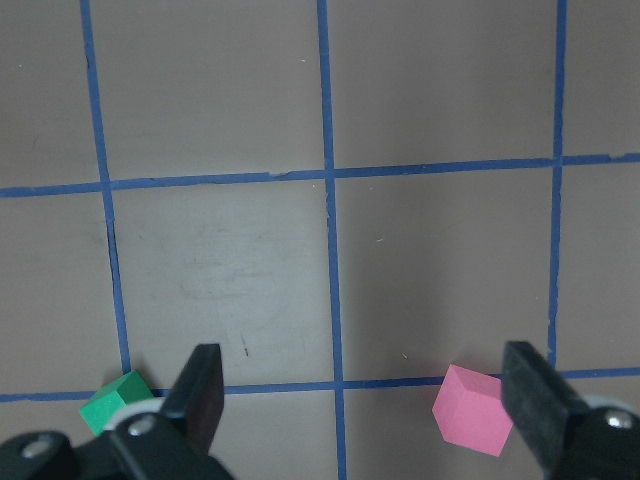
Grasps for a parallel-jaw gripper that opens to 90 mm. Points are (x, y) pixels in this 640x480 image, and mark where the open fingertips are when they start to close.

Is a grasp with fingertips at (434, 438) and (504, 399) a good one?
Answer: Yes

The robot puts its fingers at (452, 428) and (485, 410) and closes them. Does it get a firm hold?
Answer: No

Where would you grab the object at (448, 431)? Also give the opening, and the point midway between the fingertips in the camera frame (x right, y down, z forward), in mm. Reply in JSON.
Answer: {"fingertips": [[433, 396], [512, 417]], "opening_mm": 89, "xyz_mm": [155, 180, 498]}

